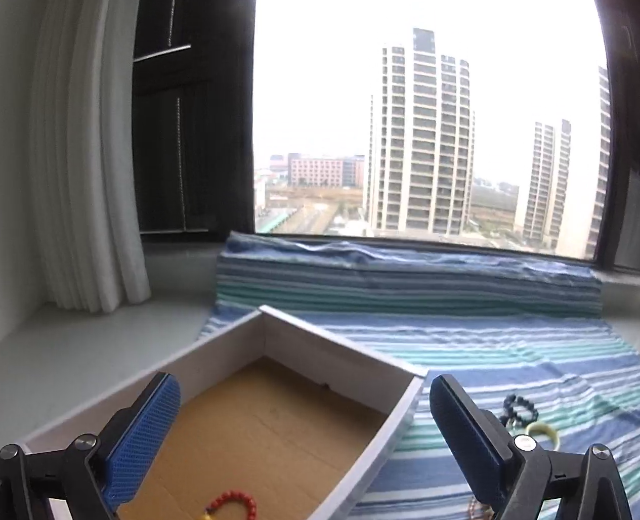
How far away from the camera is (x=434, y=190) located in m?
0.87

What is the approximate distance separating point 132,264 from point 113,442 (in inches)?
31.00

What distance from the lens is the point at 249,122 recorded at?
78.5 centimetres

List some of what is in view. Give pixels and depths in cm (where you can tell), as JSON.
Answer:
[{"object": "red bead bracelet", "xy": [231, 515]}, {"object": "white-walled box", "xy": [346, 358], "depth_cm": 45.9}, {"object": "ridge", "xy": [407, 277], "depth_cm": 75.0}]

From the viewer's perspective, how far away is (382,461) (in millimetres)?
338

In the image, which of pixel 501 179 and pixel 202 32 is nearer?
pixel 202 32

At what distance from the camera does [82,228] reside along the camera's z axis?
613 mm

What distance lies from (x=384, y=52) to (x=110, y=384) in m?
1.04

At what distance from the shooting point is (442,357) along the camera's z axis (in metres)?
0.59

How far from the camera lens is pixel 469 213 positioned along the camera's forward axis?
0.88 metres

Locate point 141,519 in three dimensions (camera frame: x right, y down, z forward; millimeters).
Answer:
(-213, 308, 231)

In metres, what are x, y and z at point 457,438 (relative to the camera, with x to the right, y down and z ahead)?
(0.045, 0.055, 0.081)

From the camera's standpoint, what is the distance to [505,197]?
857 mm

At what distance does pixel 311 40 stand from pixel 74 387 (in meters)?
1.02

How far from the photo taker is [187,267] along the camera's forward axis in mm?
780

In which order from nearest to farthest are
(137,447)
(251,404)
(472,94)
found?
(137,447) → (251,404) → (472,94)

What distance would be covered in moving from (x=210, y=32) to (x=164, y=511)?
3.456 feet

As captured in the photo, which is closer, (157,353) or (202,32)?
(157,353)
